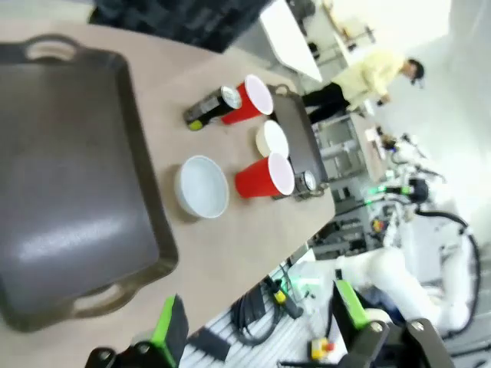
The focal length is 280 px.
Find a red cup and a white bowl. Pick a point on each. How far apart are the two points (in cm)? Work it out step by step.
Red cup: pixel (268, 178), depth ≈ 58.7 cm
White bowl: pixel (202, 185), depth ≈ 55.2 cm
Difference across the image ≈ 13.8 cm
Depth difference = 58.7 - 55.2 = 3.5 cm
Total distance = sqrt(difference across the image^2 + depth difference^2) = sqrt(13.8^2 + 3.5^2) = 14.2 cm
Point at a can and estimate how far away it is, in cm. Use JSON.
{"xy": [224, 100], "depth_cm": 51.0}
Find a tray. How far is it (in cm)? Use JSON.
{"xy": [86, 230], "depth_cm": 35.2}
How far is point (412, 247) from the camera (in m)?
2.081
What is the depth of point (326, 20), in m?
3.673
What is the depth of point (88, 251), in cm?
34.8
